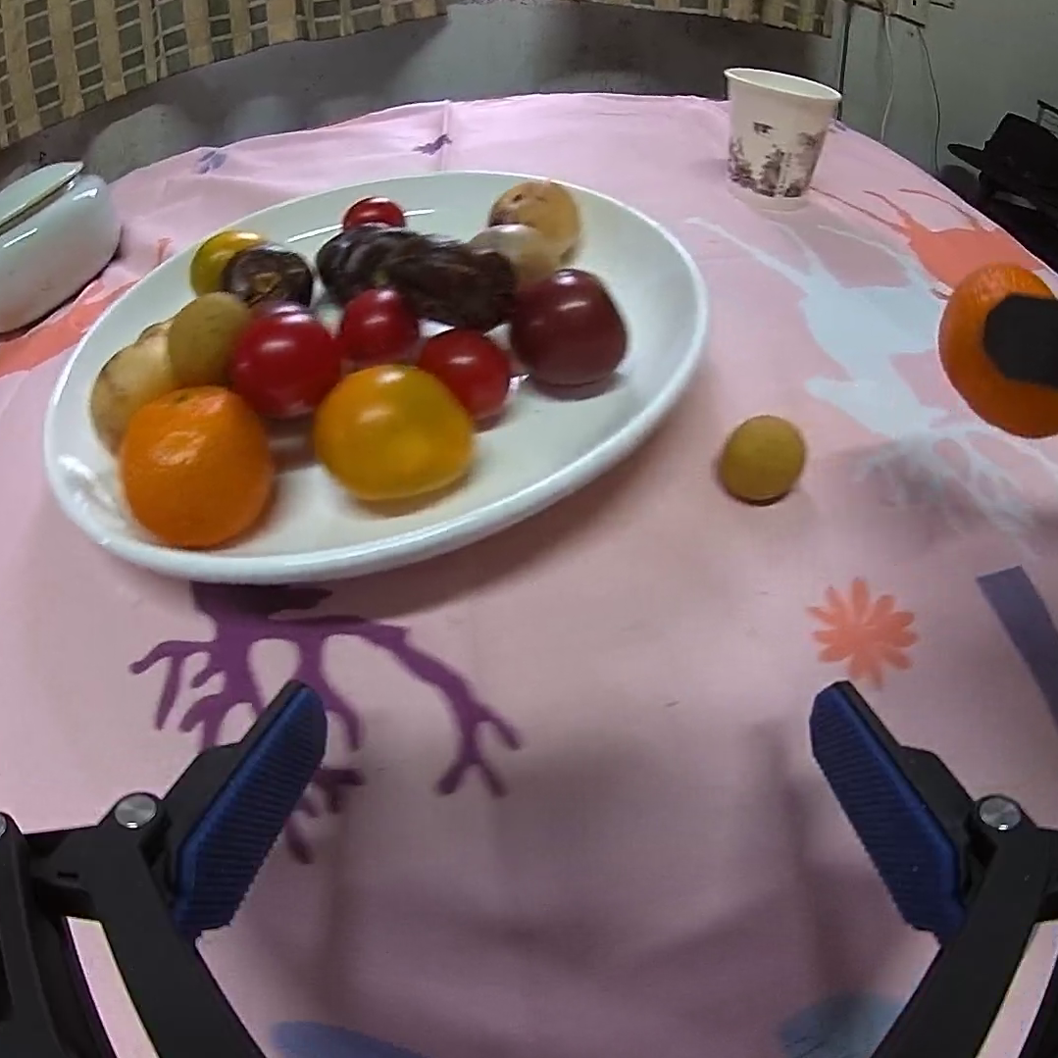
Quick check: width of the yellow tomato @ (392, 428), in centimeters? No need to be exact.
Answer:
4cm.
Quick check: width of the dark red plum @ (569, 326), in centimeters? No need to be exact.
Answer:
3cm.
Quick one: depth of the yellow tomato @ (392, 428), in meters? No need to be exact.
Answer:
0.15m.
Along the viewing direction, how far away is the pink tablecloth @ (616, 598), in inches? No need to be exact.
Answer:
6in.
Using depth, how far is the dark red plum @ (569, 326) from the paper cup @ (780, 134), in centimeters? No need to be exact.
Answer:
24cm.
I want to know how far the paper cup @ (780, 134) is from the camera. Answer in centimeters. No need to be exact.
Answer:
29cm.
